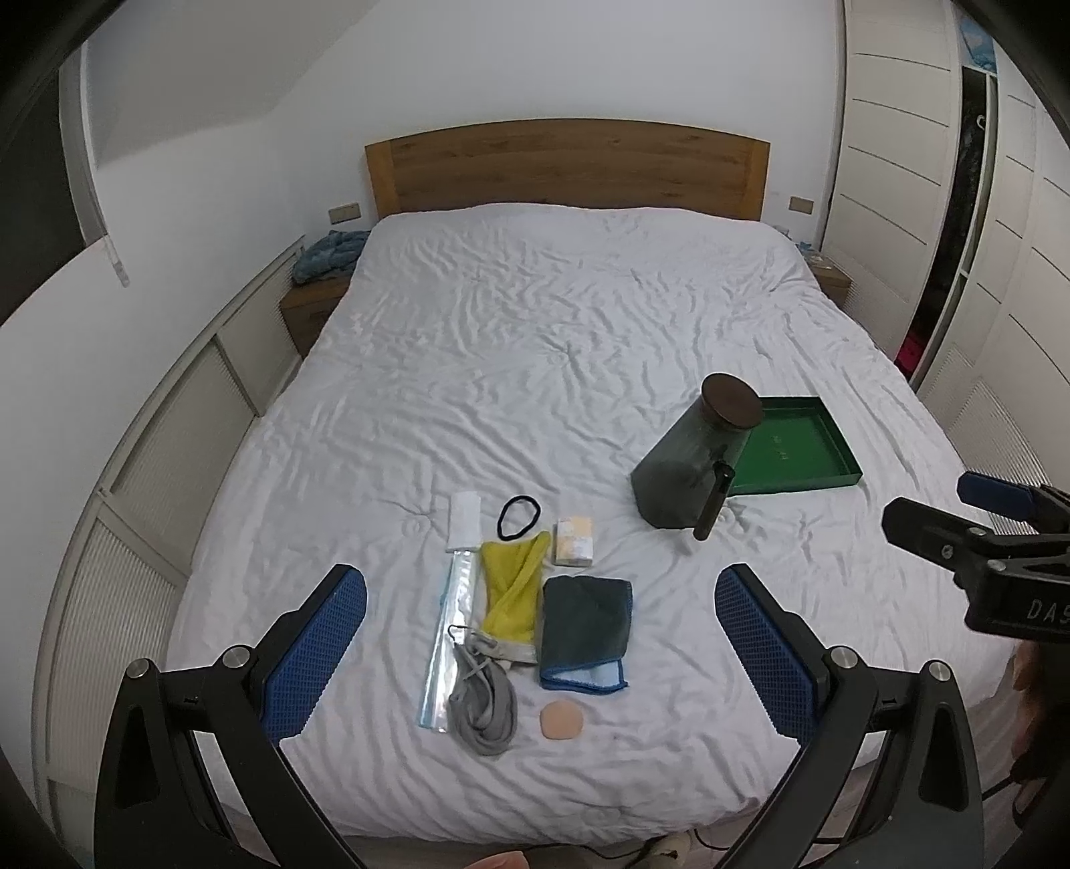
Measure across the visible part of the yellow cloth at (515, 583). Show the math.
Physical size ≈ 7.2 cm
Edge pixels: (485, 578), (539, 588)
Size in pixels = √((539 − 485)² + (588 − 578)²) = 55 px
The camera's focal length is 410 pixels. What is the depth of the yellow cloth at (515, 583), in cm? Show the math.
Depth = focal length × physical size / size in pixels = 410 × 7.2 / 55 = 53.7 cm
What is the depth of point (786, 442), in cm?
66.7
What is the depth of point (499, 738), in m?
0.377
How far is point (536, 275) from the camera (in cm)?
112.0
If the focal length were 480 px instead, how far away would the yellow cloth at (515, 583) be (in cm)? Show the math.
Depth = focal length × physical size / size in pixels = 480 × 7.2 / 55 = 62.8 cm
